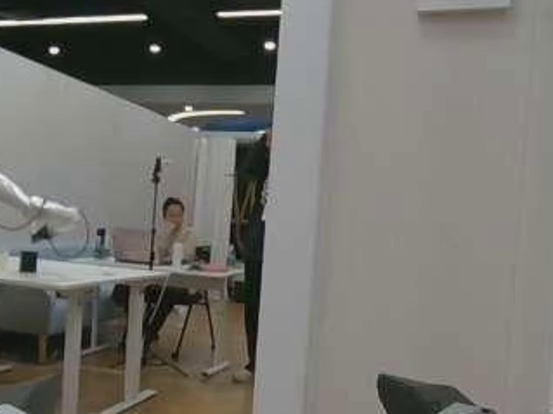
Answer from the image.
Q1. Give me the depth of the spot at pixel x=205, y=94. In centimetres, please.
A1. 657.5 centimetres

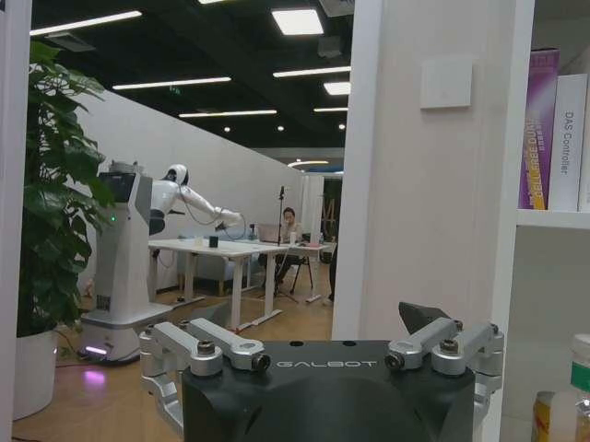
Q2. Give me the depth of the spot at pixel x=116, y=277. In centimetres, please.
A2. 239.2 centimetres

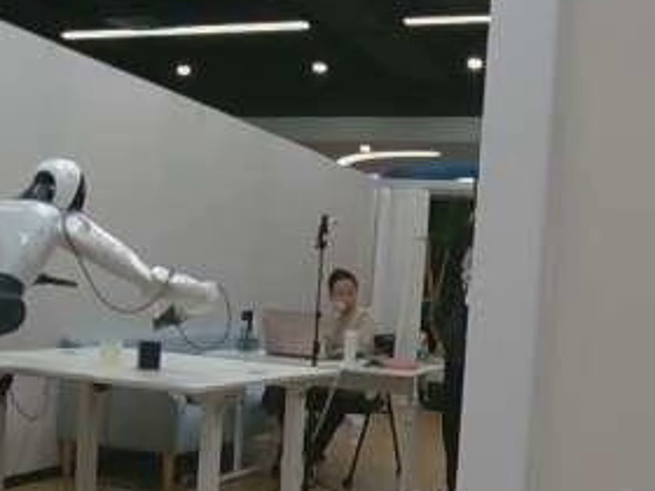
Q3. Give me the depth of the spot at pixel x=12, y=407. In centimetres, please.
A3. 422.1 centimetres

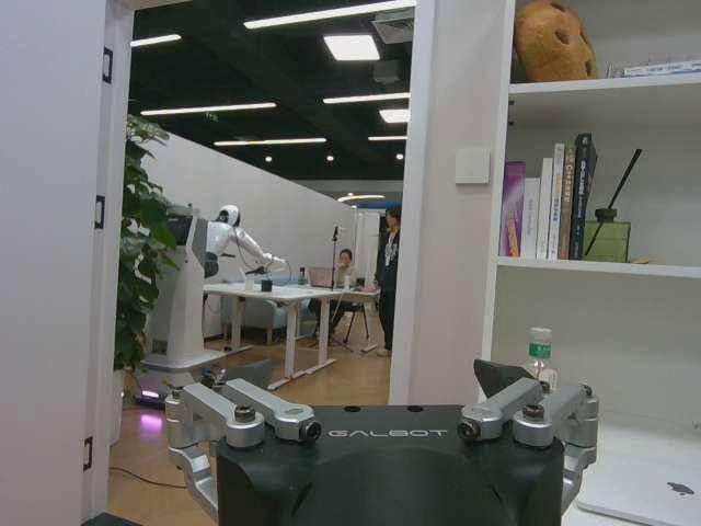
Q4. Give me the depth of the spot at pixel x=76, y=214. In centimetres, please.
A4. 150.3 centimetres

